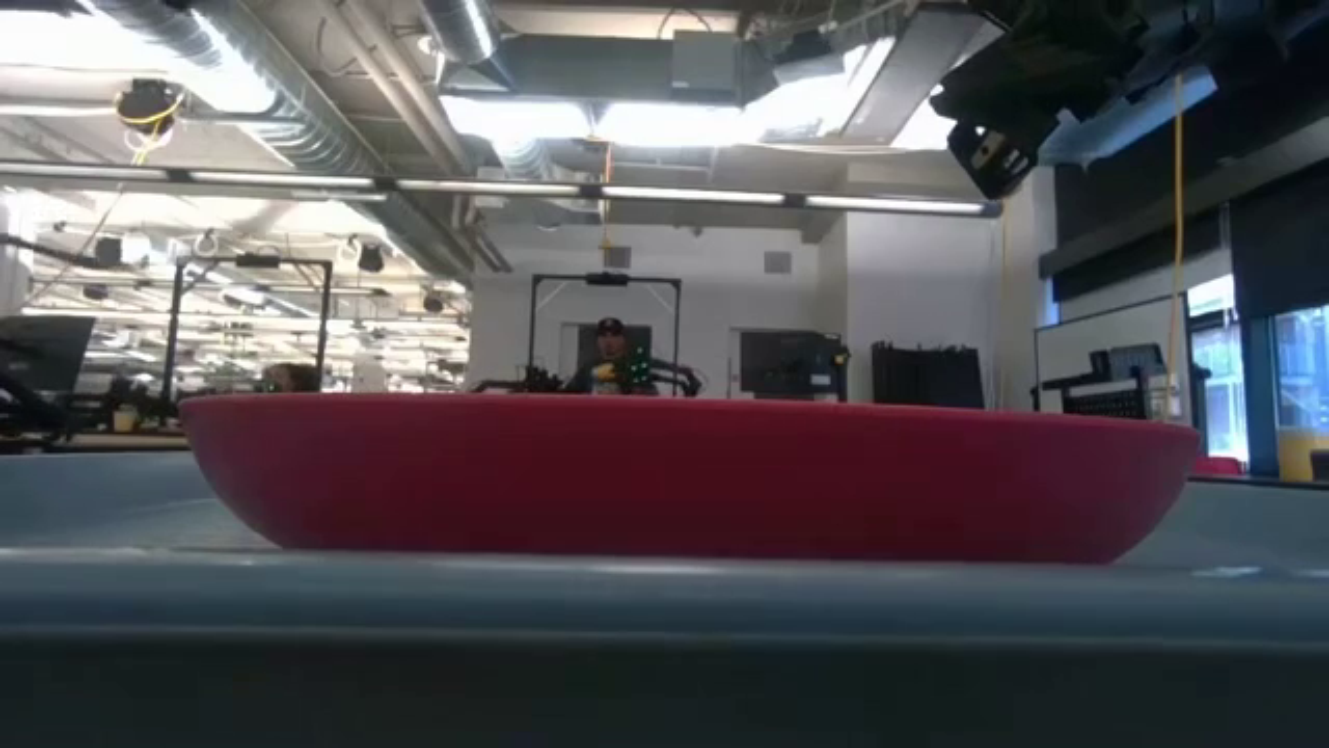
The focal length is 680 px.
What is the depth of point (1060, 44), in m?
0.338
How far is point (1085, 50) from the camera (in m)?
0.326
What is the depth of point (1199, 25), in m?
0.348
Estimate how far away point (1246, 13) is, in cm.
36.8
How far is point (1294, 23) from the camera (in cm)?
39.4
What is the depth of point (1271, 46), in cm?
37.6
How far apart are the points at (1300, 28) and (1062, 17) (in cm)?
19.2
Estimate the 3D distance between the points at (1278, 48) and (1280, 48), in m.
0.001
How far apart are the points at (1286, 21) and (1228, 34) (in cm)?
6.1
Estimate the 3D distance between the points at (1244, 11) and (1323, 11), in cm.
6.5
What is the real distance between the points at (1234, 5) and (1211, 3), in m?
0.018
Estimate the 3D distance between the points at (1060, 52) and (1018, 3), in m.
0.083
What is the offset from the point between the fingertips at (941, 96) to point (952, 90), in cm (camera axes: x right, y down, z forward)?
0.1, 0.1, -0.9
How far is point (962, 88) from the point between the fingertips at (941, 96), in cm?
1.2
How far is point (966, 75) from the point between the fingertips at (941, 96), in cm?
1.4
